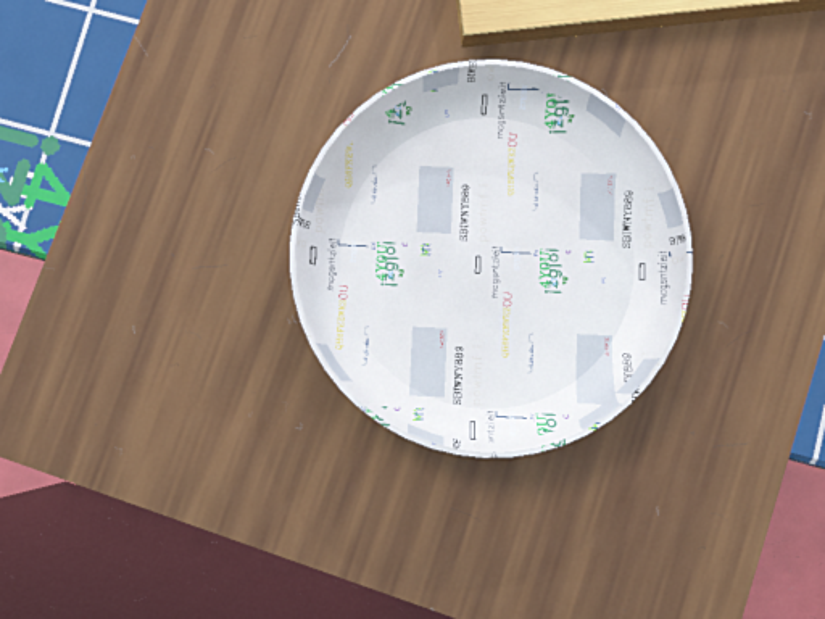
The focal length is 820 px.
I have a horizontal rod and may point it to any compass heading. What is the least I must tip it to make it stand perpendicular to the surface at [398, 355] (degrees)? ~90°.
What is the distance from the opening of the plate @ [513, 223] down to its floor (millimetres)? ~17 mm.
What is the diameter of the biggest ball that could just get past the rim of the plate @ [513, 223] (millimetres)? ~146 mm.
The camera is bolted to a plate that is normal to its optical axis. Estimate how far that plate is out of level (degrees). ~6°.
